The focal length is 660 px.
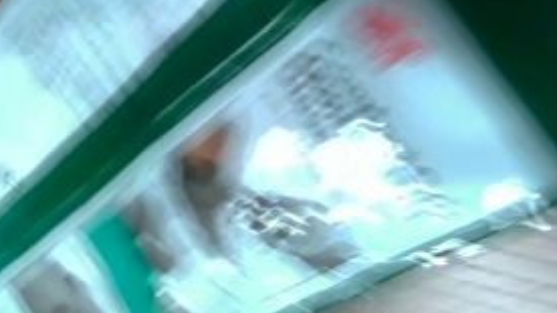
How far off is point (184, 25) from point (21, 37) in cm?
7.0

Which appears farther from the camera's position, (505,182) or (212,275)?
(212,275)

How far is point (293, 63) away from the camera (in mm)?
162

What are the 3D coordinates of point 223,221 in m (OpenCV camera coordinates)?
(-0.016, 0.018, 0.186)

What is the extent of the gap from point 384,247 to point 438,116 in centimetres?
3.8

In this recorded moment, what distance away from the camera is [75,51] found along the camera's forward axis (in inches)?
7.98

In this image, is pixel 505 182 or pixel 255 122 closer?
pixel 505 182

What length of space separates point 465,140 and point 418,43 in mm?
24

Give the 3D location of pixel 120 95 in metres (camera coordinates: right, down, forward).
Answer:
(-0.047, -0.018, 0.196)

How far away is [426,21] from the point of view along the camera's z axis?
0.142m

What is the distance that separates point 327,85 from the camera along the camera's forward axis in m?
0.158

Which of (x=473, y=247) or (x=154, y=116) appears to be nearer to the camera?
(x=473, y=247)

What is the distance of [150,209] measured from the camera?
199mm

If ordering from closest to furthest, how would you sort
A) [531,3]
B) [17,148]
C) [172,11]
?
[531,3] < [172,11] < [17,148]

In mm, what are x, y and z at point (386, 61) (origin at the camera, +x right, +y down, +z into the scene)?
(25, -22, 149)

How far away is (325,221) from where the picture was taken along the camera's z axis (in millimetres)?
169

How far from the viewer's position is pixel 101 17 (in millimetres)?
194

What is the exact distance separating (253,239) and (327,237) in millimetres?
24

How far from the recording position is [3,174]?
0.234 metres

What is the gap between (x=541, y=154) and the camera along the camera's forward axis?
13.7 centimetres

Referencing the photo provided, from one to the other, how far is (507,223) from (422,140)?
0.027m

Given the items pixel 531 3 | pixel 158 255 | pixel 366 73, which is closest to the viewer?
pixel 531 3

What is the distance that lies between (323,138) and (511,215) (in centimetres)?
4.7
